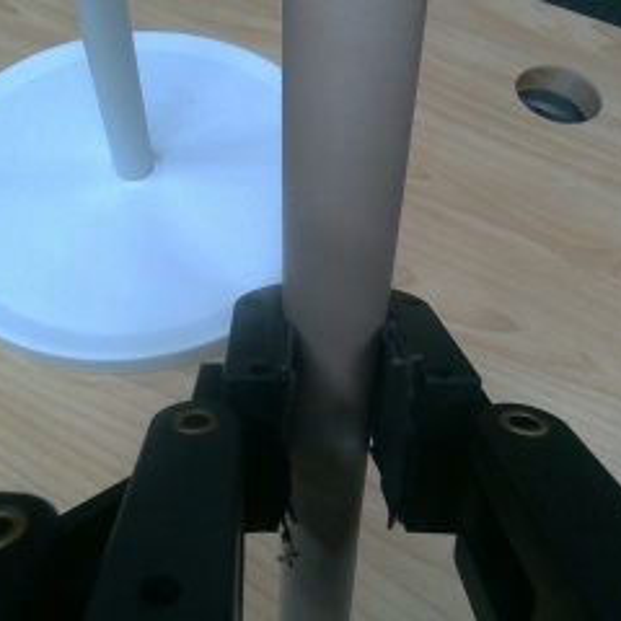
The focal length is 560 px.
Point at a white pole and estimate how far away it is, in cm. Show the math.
Pixel: (104, 27)
Edges: (96, 92), (137, 85)
Span in pixels = √((137 − 96)² + (92 − 85)²) = 42 px
Physical span ≈ 1.7 cm
Depth = focal length × physical span ÷ span in pixels = 560 × 1.7 ÷ 42 = 22.7 cm
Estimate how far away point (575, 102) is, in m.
0.35
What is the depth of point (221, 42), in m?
0.33
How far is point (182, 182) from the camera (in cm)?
27.4
